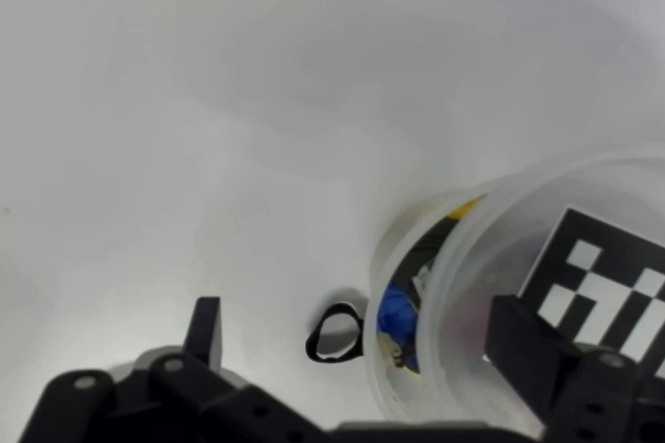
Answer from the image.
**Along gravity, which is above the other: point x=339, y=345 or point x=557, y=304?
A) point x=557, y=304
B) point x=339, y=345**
A

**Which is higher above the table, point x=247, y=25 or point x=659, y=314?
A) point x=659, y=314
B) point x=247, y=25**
A

